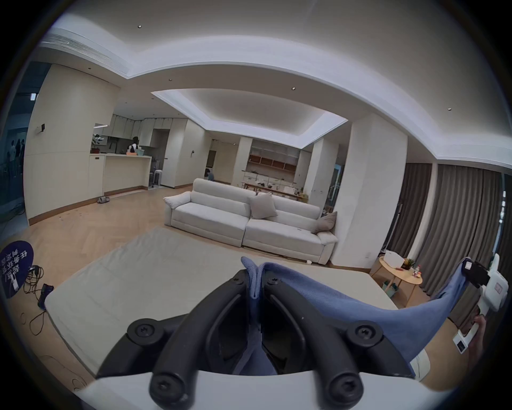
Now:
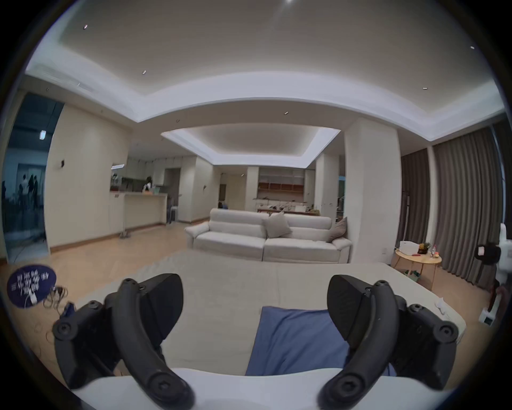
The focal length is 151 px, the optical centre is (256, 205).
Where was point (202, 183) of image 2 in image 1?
[191, 148]
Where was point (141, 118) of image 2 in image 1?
[132, 75]
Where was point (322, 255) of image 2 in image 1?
[305, 246]
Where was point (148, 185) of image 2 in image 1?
[133, 146]
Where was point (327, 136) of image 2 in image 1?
[332, 122]
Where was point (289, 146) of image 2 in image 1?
[289, 123]
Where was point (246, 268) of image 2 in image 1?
[222, 261]
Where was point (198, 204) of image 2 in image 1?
[184, 169]
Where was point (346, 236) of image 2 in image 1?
[333, 231]
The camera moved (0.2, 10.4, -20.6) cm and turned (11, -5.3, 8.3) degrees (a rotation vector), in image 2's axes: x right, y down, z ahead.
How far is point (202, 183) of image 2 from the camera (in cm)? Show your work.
Match in image 1: (191, 148)
Lens distortion: too large to triangulate
Estimated depth ≈ 564.8 cm
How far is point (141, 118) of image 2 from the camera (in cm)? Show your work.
Match in image 1: (132, 75)
Lens distortion: too large to triangulate
Estimated depth ≈ 210.7 cm
